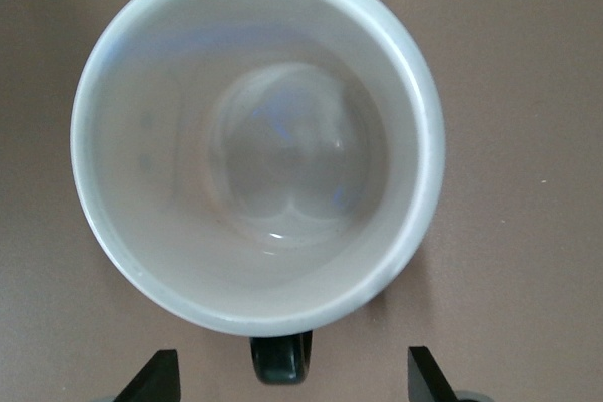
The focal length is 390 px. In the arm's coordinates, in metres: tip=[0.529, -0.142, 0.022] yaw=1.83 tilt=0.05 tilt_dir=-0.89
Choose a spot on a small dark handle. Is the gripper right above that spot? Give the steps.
Small dark handle: pixel (280, 356)
Spot straight below the gripper: (300, 324)
Error right in the picture ≈ 0.000 m
Error up in the picture ≈ 0.019 m (as if seen from straight overhead; perspective puts the point's pixel below the landing spot)
Picture right, in the arm's axes = (cos(yaw), sin(yaw)) = (cos(1.83), sin(1.83)) = (-0.256, 0.967)
Picture up, in the arm's axes = (-sin(yaw), cos(yaw)) = (-0.967, -0.256)
Move = error right × picture right + error up × picture up = 0.000 × (-0.256, 0.967) + 0.019 × (-0.967, -0.256) = (-0.018, -0.005) m
Target = tip + move = (0.529, -0.142) + (-0.018, -0.005) = (0.511, -0.147) m
Length of the move = √((-0.018)² + (-0.005)²) = 0.019 m
Lined up (within 0.02 m)? 0.019 < 0.02, so yes
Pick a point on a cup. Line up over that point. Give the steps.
Cup: pixel (258, 139)
Spot straight below the gripper: (300, 324)
Error right in the picture ≈ -0.018 m
Error up in the picture ≈ 0.091 m
Picture right, in the arm's axes = (cos(yaw), sin(yaw)) = (cos(1.83), sin(1.83)) = (-0.256, 0.967)
Picture up, in the arm's axes = (-sin(yaw), cos(yaw)) = (-0.967, -0.256)
Move = error right × picture right + error up × picture up = -0.018 × (-0.256, 0.967) + 0.091 × (-0.967, -0.256) = (-0.083, -0.041) m
Target = tip + move = (0.529, -0.142) + (-0.083, -0.041) = (0.446, -0.183) m
Length of the move = √((-0.083)² + (-0.041)²) = 0.093 m
Lined up before moving (within 0.02 m)? 0.093 ≥ 0.02, so no
